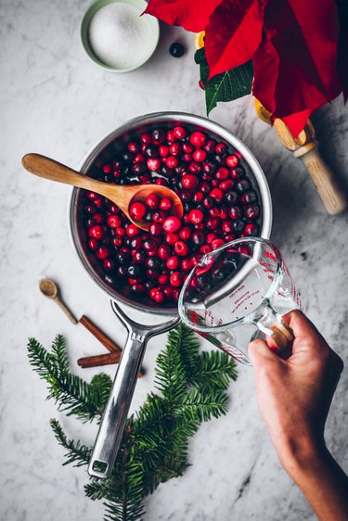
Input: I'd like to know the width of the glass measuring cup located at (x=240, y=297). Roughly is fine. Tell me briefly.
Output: 11cm, roughly.
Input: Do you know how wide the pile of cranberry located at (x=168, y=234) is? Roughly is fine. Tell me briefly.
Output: 17cm, roughly.
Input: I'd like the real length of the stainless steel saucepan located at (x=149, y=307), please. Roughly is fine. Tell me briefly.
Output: around 35cm
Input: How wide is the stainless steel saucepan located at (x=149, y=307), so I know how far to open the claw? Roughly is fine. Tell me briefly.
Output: Just about 17cm.
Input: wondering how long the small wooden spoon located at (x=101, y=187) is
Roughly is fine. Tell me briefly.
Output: I make the small wooden spoon located at (x=101, y=187) about 16cm.
